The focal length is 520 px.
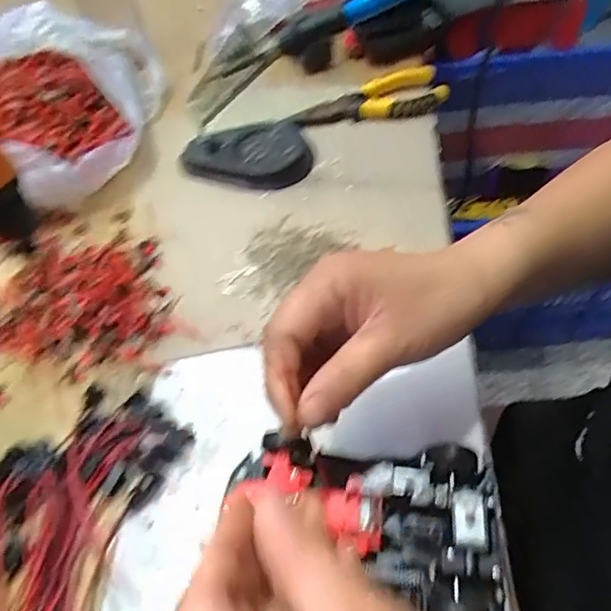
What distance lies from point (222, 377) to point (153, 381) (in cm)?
4.7

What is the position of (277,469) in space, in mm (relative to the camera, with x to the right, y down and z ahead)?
(-15, 90, 288)

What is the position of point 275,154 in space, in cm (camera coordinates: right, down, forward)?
(-2.7, -13.2, 45.8)

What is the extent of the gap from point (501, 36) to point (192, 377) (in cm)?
106.3

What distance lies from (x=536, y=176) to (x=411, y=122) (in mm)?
936

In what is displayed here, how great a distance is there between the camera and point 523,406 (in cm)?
47.7

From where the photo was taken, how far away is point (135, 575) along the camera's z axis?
28.7 centimetres

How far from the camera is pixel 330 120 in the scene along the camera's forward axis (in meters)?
0.498

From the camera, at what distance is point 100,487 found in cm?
30.9

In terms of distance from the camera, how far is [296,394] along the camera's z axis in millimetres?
229

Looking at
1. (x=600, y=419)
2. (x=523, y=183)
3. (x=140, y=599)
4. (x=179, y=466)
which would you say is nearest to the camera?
(x=140, y=599)

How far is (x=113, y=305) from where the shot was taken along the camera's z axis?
37.7cm

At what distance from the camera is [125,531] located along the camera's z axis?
0.298 m

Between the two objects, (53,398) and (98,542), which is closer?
(98,542)

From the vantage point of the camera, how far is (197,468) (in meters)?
0.320

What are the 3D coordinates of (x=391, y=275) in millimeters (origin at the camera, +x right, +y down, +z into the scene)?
(39, -14, 239)

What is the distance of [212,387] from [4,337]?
16.0 cm

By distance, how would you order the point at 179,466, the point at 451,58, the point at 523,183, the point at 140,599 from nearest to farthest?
1. the point at 140,599
2. the point at 179,466
3. the point at 451,58
4. the point at 523,183

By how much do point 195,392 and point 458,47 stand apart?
0.998 m

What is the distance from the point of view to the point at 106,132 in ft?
1.553

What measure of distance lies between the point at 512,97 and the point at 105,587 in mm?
1181

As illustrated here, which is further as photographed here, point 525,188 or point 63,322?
point 525,188

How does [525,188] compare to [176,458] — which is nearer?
[176,458]
